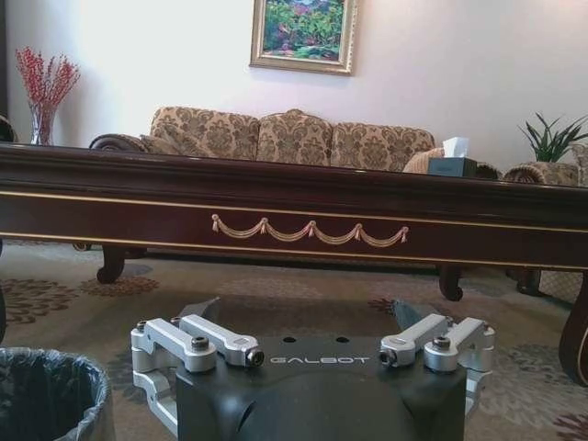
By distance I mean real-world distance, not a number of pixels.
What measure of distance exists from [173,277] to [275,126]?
1.37 meters

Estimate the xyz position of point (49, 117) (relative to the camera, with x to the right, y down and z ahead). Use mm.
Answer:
(-1733, -762, 2565)

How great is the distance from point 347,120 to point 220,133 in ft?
3.34

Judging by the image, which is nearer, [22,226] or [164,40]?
[22,226]

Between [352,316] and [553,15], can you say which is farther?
[553,15]

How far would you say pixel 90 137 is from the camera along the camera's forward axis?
8.911 feet

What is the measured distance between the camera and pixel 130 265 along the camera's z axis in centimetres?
179.3

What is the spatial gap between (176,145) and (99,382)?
1.83 meters

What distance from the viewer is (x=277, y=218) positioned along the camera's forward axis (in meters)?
0.82

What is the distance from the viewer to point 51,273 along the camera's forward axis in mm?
1562

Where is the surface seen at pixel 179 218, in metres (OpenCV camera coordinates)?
(-0.247, -0.010, 0.805)

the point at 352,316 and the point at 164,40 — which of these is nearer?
the point at 352,316

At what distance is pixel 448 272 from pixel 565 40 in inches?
103.33

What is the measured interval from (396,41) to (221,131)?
1.56 meters

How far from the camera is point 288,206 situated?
2.671ft

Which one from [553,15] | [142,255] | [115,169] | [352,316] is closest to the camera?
[115,169]

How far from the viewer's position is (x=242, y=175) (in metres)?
0.78

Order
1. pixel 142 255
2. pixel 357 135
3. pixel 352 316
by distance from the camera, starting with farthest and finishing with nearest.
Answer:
pixel 357 135
pixel 142 255
pixel 352 316

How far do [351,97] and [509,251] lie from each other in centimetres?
223.4

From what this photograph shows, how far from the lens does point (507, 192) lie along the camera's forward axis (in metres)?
0.82

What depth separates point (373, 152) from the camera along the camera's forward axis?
2.54 m

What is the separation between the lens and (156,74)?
2.73 metres

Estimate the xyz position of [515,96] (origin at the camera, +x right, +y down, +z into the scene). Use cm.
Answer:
(183.2, -103.0, 289.1)
